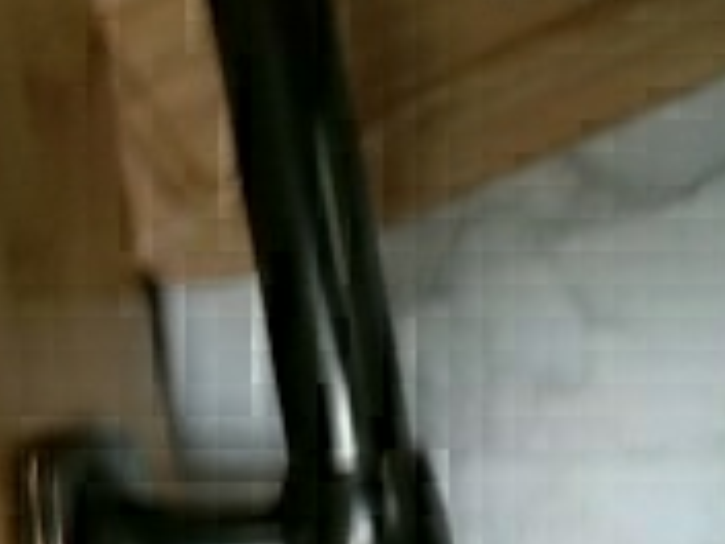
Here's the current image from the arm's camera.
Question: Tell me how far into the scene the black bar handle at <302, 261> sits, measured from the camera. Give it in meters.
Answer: 0.213 m

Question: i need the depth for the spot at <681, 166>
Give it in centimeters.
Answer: 27.8 cm

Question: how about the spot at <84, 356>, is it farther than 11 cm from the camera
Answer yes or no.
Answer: yes

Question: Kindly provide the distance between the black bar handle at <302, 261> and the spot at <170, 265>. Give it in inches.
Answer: 3.1 in

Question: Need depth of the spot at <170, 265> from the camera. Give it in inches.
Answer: 11.2 in

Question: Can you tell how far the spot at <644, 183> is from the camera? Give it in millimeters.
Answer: 279 mm

